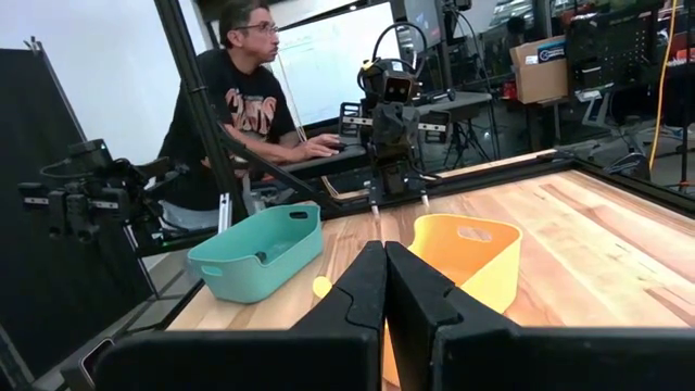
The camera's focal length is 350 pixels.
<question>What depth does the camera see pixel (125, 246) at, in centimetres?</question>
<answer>252.6 cm</answer>
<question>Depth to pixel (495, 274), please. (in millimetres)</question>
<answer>328 mm</answer>
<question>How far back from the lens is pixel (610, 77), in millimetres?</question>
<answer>2084 mm</answer>
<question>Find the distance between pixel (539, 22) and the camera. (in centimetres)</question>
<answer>290.3 cm</answer>
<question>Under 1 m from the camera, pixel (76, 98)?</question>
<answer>No</answer>
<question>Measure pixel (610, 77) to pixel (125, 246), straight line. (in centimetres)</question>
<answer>340.4 cm</answer>
